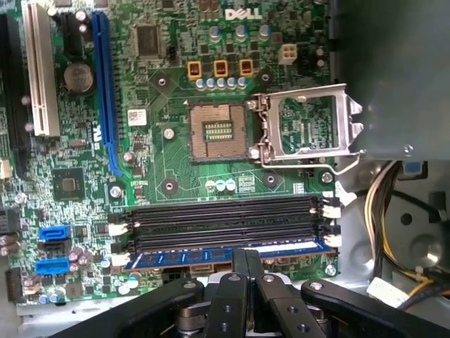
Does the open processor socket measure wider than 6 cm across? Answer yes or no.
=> no
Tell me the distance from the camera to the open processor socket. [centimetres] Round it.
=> 20 cm
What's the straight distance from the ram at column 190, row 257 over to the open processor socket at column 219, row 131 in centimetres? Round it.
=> 9 cm
